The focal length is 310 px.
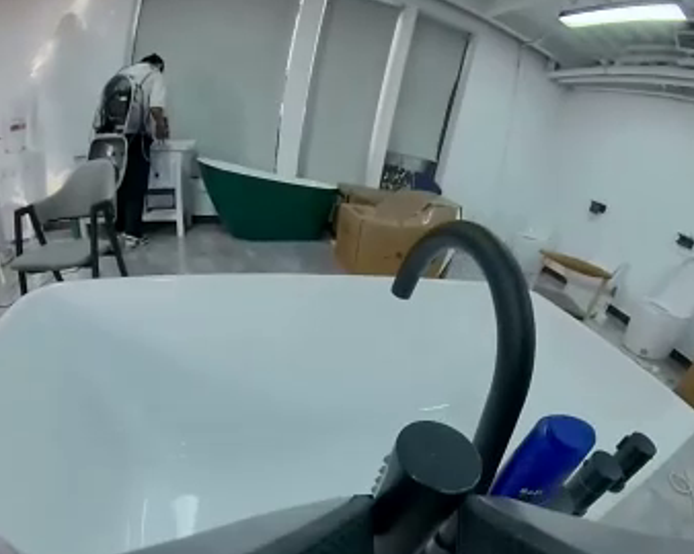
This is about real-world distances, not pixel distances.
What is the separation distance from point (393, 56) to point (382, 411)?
3.728 m

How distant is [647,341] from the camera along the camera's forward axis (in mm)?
1802

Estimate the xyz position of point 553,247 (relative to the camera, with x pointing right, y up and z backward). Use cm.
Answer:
(265.2, 49.4, -356.1)

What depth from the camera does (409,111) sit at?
3.507 m

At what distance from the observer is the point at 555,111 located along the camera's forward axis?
3547mm

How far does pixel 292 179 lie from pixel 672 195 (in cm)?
384.0

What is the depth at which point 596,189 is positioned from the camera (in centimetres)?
302.0

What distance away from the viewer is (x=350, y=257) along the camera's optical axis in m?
2.463

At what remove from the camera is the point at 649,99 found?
233.1cm

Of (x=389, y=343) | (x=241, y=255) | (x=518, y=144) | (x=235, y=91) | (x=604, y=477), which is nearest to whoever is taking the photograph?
(x=604, y=477)

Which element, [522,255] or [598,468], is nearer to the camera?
[598,468]

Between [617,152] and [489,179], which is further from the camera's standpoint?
[489,179]

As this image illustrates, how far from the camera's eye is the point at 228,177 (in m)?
2.642

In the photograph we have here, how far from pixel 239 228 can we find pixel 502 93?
3.387 metres

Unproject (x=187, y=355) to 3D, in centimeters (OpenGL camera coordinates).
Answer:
(-36.0, -16.3, -66.6)

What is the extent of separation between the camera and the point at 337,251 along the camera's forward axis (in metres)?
2.774

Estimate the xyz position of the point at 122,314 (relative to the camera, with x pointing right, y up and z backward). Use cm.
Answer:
(-51.4, -6.5, -65.9)

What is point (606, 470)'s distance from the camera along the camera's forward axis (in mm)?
220

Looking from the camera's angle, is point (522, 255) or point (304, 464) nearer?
point (304, 464)

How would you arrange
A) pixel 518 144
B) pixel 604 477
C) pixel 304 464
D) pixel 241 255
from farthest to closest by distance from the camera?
pixel 518 144
pixel 241 255
pixel 304 464
pixel 604 477

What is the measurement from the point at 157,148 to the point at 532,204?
14.699 feet

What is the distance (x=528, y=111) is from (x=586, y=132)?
30.80 inches

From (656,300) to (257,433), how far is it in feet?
10.595
